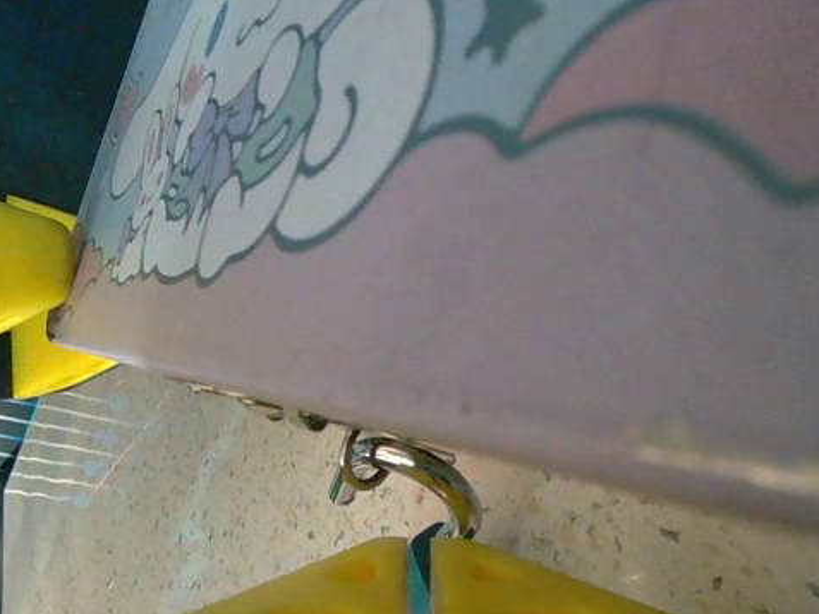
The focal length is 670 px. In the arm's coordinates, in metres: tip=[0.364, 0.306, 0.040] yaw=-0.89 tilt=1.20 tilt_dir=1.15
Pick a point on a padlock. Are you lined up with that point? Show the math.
Padlock: pixel (442, 477)
Spot straight below the gripper: (560, 590)
Error right in the image ≈ -0.005 m
Error up in the image ≈ 0.017 m
Image right, in the arm's axes = (cos(yaw), sin(yaw)) = (cos(-0.89), sin(-0.89)) = (0.629, -0.777)
Image up, in the arm's axes = (-sin(yaw), cos(yaw)) = (0.777, 0.629)
Move = error right × image right + error up × image up = -0.005 × (0.629, -0.777) + 0.017 × (0.777, 0.629) = (0.010, 0.015) m
Goal = tip + move = (0.364, 0.306) + (0.010, 0.015) = (0.374, 0.321) m
Distance to move = √(0.010² + 0.015²) = 0.018 m
Lined up (within 0.02 m)? 0.018 < 0.02, so yes
